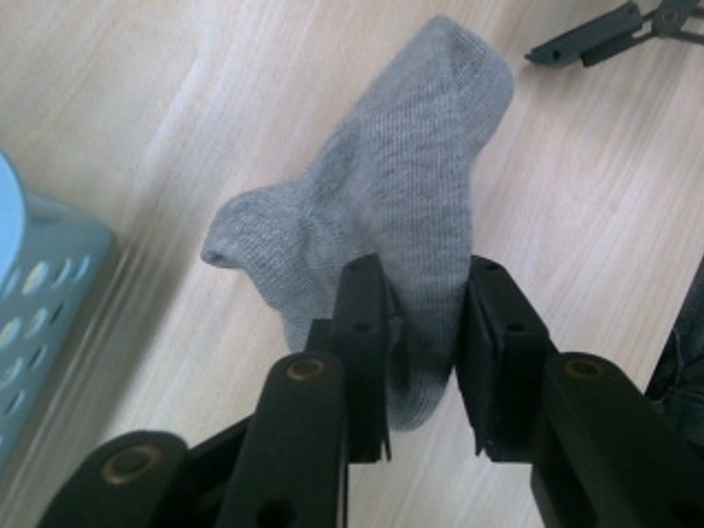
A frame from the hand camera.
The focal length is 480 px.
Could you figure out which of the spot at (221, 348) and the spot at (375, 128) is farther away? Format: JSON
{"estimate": "spot at (221, 348)"}
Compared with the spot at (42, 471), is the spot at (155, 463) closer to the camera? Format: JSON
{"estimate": true}
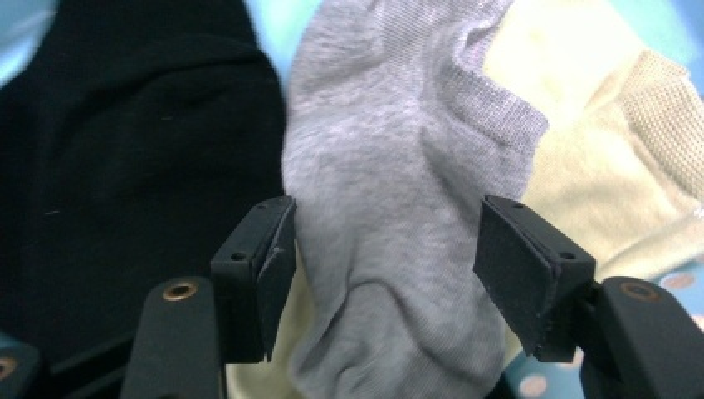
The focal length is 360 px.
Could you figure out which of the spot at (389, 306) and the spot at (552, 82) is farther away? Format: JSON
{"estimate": "spot at (552, 82)"}
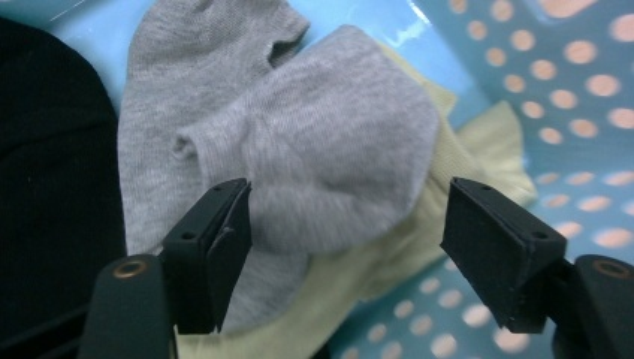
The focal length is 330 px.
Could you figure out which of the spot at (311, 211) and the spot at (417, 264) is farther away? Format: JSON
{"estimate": "spot at (417, 264)"}
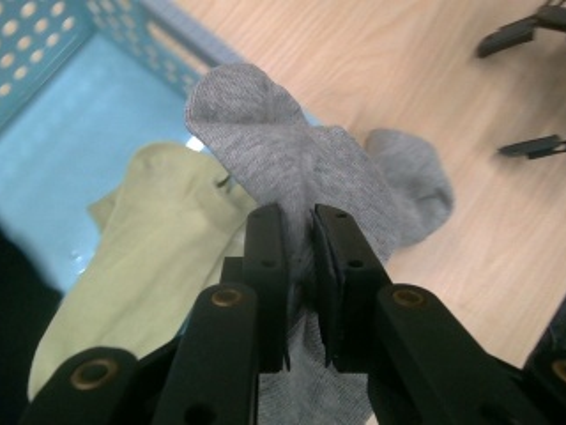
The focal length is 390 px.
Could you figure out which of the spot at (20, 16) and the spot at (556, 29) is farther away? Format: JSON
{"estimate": "spot at (556, 29)"}
